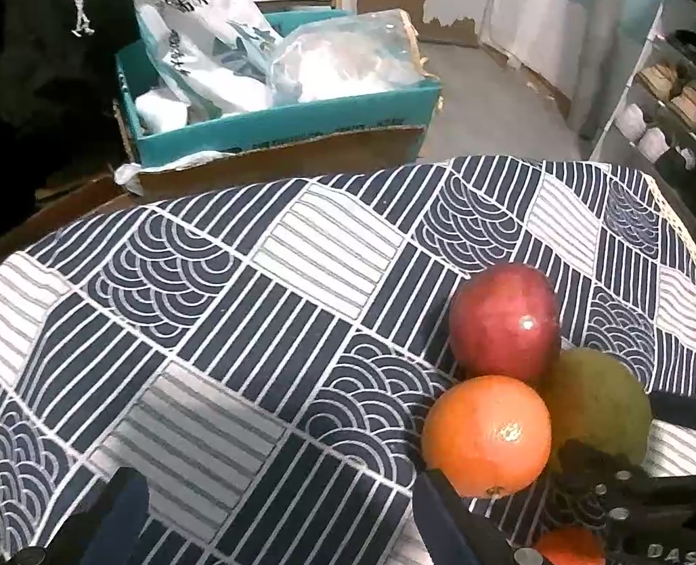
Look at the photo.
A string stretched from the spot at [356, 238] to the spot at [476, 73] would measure 1474 mm.
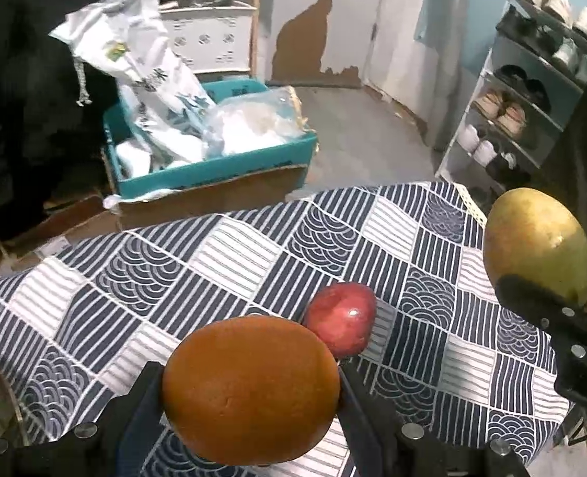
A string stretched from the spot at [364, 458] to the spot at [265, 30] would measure 1171 mm.
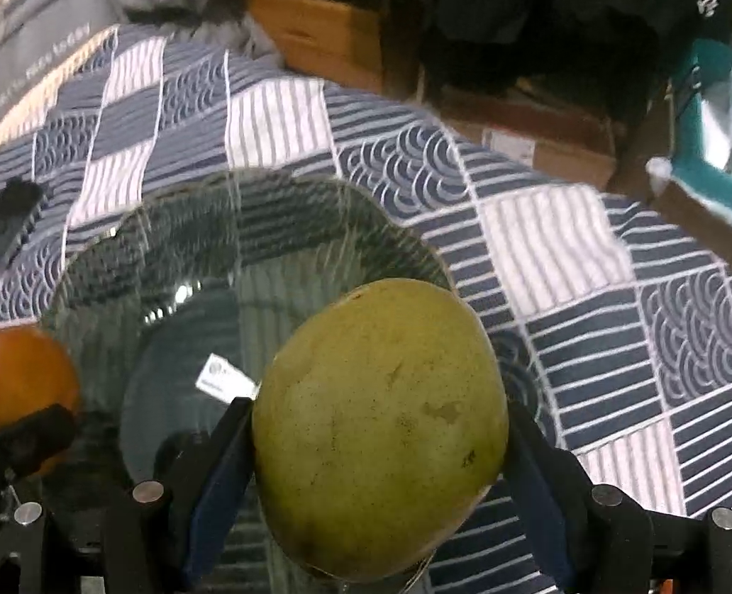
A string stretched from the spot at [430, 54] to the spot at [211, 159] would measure 570 mm.
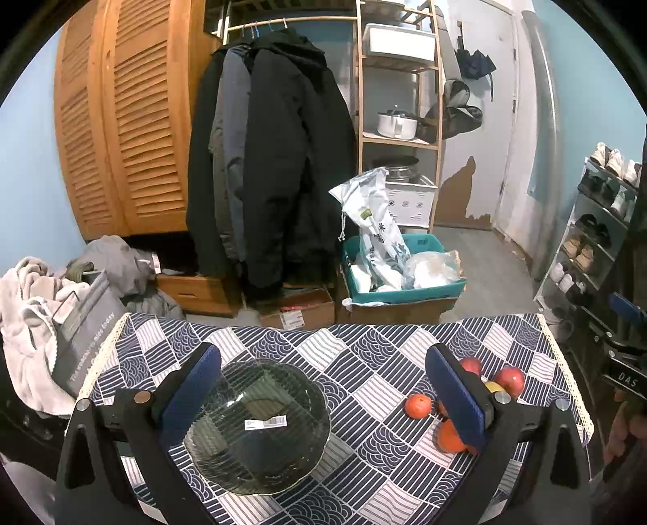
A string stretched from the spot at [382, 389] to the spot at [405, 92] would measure 1126 mm.
